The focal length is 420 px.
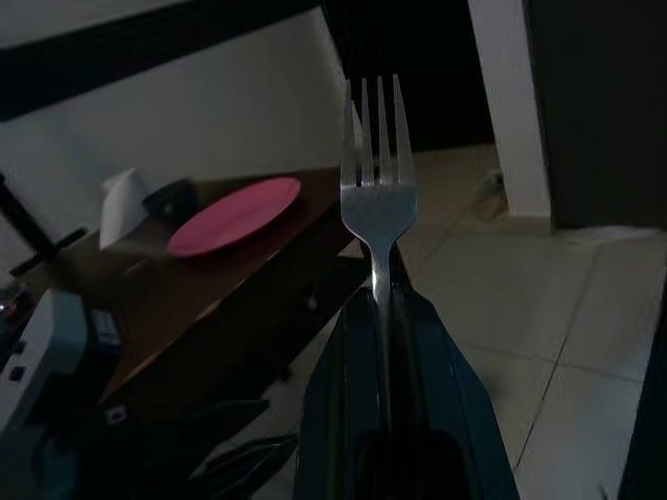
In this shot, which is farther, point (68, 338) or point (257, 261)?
point (257, 261)

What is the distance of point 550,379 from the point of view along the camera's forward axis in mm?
985

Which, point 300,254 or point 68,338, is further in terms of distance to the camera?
point 300,254

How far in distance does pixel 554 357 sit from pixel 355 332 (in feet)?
3.664

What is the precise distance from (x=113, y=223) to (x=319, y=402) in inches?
36.32

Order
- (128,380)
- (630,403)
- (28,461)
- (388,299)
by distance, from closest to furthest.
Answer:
(388,299) < (28,461) < (128,380) < (630,403)

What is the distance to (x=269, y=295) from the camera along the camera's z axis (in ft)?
1.644

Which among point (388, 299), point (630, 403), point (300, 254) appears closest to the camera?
point (388, 299)

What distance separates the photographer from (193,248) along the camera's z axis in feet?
2.036

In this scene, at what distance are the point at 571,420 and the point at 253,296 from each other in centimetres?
78.0

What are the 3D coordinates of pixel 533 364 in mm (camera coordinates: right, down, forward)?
(487, 291, 1037)

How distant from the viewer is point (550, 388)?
0.967 metres

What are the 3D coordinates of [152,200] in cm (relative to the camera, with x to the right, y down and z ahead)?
(-32.0, -7.8, 76.0)

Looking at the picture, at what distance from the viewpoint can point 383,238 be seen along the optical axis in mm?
116

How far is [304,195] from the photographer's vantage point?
0.638 m

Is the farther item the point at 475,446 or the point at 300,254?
the point at 300,254

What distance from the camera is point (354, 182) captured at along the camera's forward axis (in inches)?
4.95

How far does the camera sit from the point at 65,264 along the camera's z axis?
85.3 centimetres

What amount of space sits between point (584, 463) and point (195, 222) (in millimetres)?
851

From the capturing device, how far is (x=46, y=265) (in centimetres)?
88.1

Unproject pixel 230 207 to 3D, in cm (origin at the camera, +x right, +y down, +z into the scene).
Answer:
(-17.1, -6.2, 72.1)

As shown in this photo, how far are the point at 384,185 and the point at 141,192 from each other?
0.889 metres

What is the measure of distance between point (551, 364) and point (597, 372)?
9.4cm
